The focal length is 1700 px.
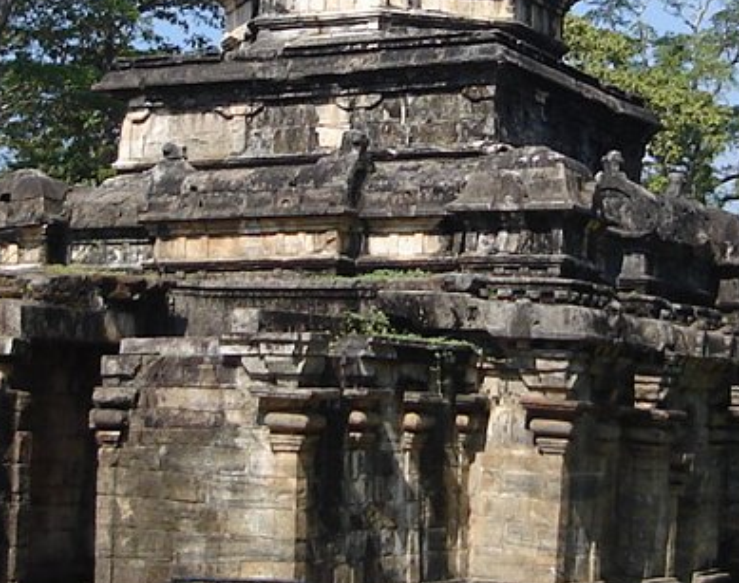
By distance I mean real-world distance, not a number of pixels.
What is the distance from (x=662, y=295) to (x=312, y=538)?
242 inches

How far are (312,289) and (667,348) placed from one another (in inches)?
122

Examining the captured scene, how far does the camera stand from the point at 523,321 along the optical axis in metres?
13.0

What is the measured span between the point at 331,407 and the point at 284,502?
78 cm

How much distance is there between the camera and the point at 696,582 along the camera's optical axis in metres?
15.8

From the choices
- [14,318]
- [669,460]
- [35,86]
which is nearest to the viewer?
[14,318]

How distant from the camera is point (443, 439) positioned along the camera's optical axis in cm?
1296

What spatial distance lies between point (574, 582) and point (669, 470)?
1.93 meters

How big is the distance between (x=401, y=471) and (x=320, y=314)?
55.2 inches

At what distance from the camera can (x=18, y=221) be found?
55.4ft

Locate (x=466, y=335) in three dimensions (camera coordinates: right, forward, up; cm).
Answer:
(75, 1327, -34)

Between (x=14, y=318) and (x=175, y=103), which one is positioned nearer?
(x=14, y=318)

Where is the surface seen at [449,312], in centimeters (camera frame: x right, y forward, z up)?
(62, 1320, -16)

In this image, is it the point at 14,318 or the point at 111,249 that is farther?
the point at 111,249

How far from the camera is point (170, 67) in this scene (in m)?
17.3

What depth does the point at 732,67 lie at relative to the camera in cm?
5255

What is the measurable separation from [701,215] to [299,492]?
7.85 metres

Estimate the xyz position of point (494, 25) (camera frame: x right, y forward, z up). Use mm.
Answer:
(1269, 17363, 2696)

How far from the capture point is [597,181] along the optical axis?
1523cm

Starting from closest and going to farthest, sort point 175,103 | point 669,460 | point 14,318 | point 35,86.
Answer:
point 14,318 < point 669,460 < point 175,103 < point 35,86

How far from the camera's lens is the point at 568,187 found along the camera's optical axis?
1407 centimetres

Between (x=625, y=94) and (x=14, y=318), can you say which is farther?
(x=625, y=94)

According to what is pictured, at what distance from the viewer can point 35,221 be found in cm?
1676
